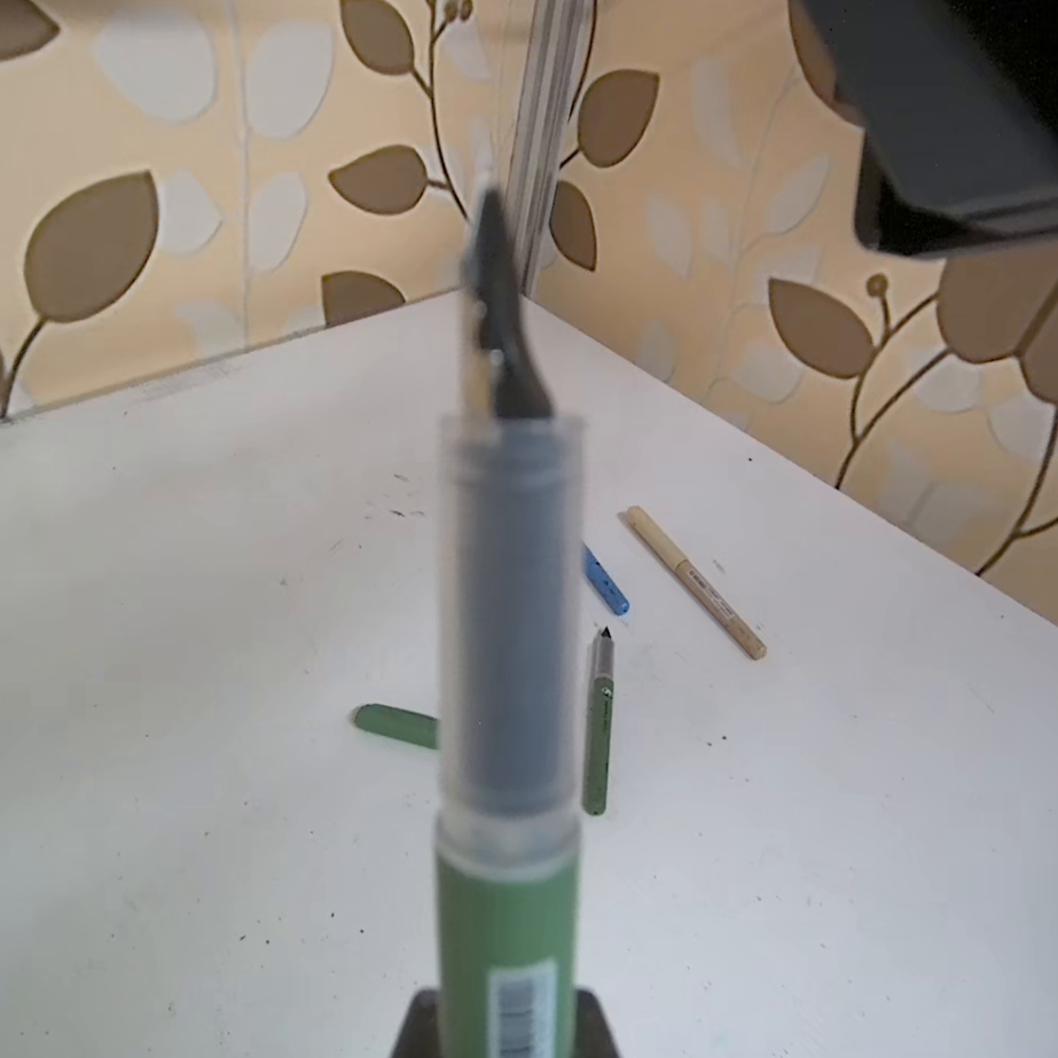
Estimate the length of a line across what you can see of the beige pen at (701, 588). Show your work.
True size ≈ 13.9 cm
Endpoints: (627, 509), (765, 656)
Size in pixels = sqrt((765 - 627)^2 + (656 - 509)^2) = 202 px
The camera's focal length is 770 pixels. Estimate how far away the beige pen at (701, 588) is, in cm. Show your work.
Depth = focal length * true size / size in pixels = 770 * 13.9 / 202 = 53.0 cm
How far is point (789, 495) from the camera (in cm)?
61.8
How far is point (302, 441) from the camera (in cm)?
55.6
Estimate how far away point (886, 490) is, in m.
0.677
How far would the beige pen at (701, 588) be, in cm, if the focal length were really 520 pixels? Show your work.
Depth = focal length * true size / size in pixels = 520 * 13.9 / 202 = 35.8 cm
